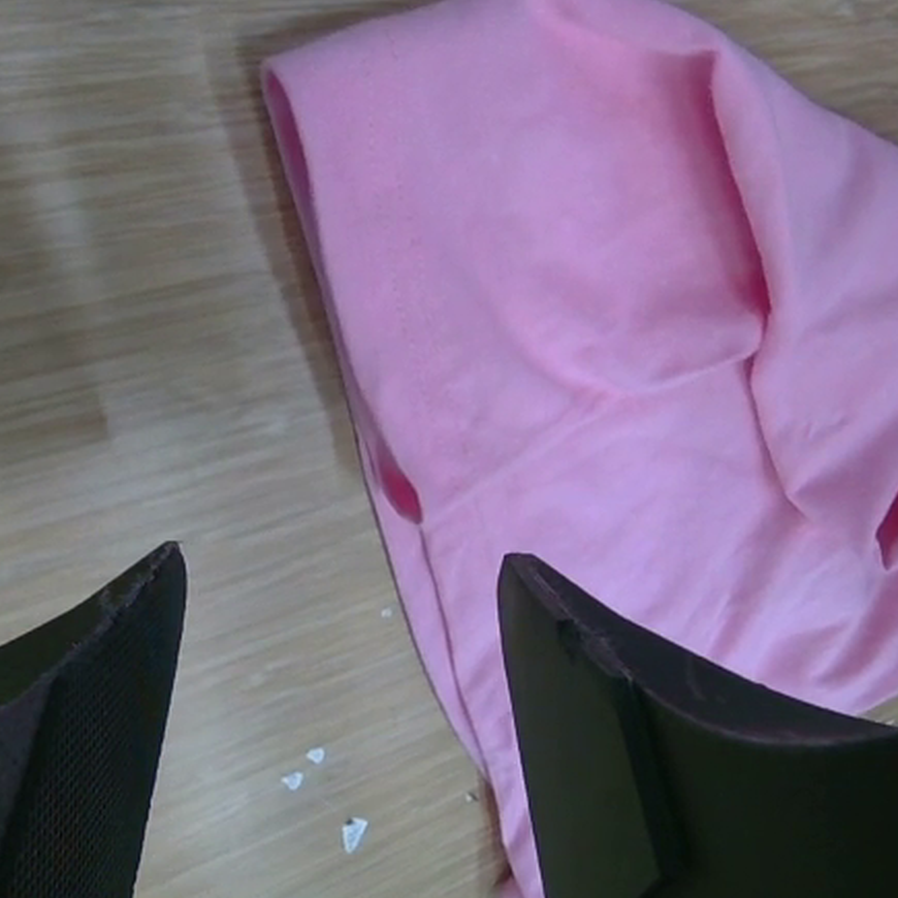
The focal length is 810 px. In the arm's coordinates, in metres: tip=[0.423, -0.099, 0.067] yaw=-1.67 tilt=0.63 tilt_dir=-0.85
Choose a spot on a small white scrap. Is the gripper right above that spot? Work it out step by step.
Small white scrap: at (351, 835)
Going straight down, the gripper lands at: (256, 463)
Offset right in the image ≈ 0.028 m
Offset up in the image ≈ -0.144 m
Image right, in the arm's axes = (cos(yaw), sin(yaw)) = (cos(-1.67), sin(-1.67)) = (-0.099, -0.995)
Image up, in the arm's axes = (-sin(yaw), cos(yaw)) = (0.995, -0.099)
Move = offset right × image right + offset up × image up = 0.028 × (-0.099, -0.995) + (-0.144) × (0.995, -0.099) = (-0.146, -0.014) m
Target = tip + move = (0.423, -0.099) + (-0.146, -0.014) = (0.277, -0.113) m
Length of the move = √((-0.146)² + (-0.014)²) = 0.147 m
Lined up (within 0.02 m)? 0.147 ≥ 0.02, so no
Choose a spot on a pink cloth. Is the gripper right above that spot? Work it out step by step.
Pink cloth: at (682, 339)
Going straight down, the gripper lands at: (256, 463)
Offset right in the image ≈ 0.116 m
Offset up in the image ≈ 0.020 m
Image right, in the arm's axes = (cos(yaw), sin(yaw)) = (cos(-1.67), sin(-1.67)) = (-0.099, -0.995)
Image up, in the arm's axes = (-sin(yaw), cos(yaw)) = (0.995, -0.099)
Move = offset right × image right + offset up × image up = 0.116 × (-0.099, -0.995) + 0.020 × (0.995, -0.099) = (0.008, -0.117) m
Target = tip + move = (0.423, -0.099) + (0.008, -0.117) = (0.431, -0.216) m
Length of the move = √(0.008² + (-0.117)²) = 0.117 m
Lined up (within 0.02 m)? 0.117 ≥ 0.02, so no
